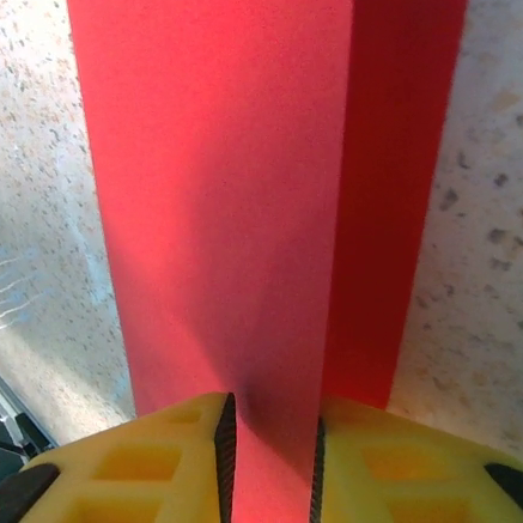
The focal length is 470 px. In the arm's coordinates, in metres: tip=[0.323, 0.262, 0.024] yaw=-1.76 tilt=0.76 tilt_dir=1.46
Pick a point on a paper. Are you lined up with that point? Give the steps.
Paper: at (224, 188)
Spot straight below the gripper: (268, 414)
Offset right in the picture ≈ -0.007 m
Offset up in the picture ≈ 0.048 m
Picture right, in the arm's axes = (cos(yaw), sin(yaw)) = (cos(-1.76), sin(-1.76)) = (-0.188, -0.982)
Picture up, in the arm's axes = (-sin(yaw), cos(yaw)) = (0.982, -0.188)
Move = offset right × picture right + offset up × picture up = -0.007 × (-0.188, -0.982) + 0.048 × (0.982, -0.188) = (0.048, -0.002) m
Target = tip + move = (0.323, 0.262) + (0.048, -0.002) = (0.371, 0.260) m
Distance to move = √(0.048² + (-0.002)²) = 0.048 m
Lined up (within 0.02 m)? 0.048 ≥ 0.02, so no
